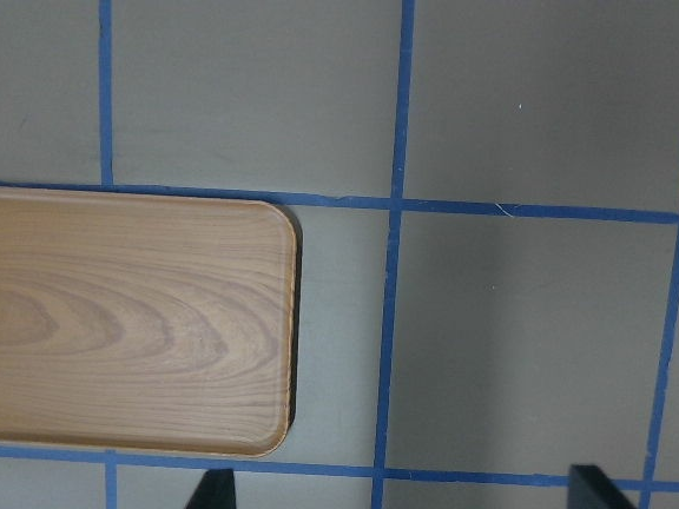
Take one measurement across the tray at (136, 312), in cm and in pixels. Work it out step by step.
Actual span ≈ 22.6 cm
Edges: (125, 446), (138, 196)
Span in pixels = sqrt((138 - 125)^2 + (446 - 196)^2) = 250 px
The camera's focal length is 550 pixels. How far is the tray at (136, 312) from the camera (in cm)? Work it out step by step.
Distance = focal length * actual span / span in pixels = 550 * 22.6 / 250 = 49.7 cm
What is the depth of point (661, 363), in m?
0.481
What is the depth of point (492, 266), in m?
0.471
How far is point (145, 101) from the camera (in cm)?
45.5
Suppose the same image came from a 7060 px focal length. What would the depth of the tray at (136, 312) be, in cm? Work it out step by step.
Distance = focal length * actual span / span in pixels = 7060 * 22.6 / 250 = 638.2 cm
